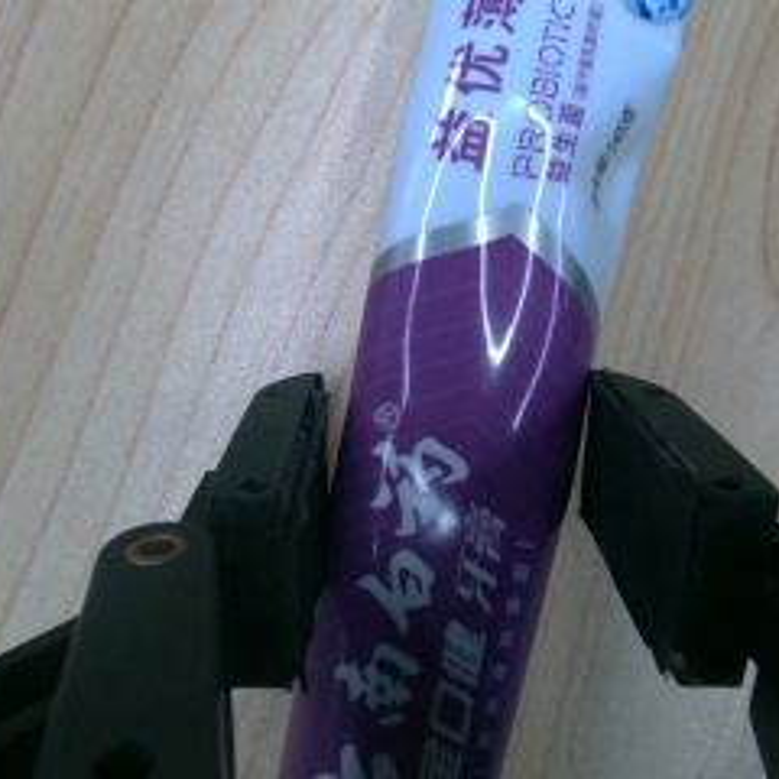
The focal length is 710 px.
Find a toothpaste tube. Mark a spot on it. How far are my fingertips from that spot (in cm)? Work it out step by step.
Where the fingertips would meet: at (447, 430), depth ≈ 11.2 cm
Toothpaste tube: at (543, 73), depth ≈ 8.4 cm
Forward = object depth - fingertip depth = 8.4 - 11.2 = -2.8 cm
Right of the fingertips ≈ 0.9 cm
Down from the fingertips ≈ -4.4 cm
Straight-line distance = √(forward² + right² + down²) = √((-2.8)² + 0.9² + (-4.4)²) = 5.3 cm
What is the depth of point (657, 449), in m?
0.074
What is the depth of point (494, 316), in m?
0.081
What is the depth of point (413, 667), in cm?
7.7
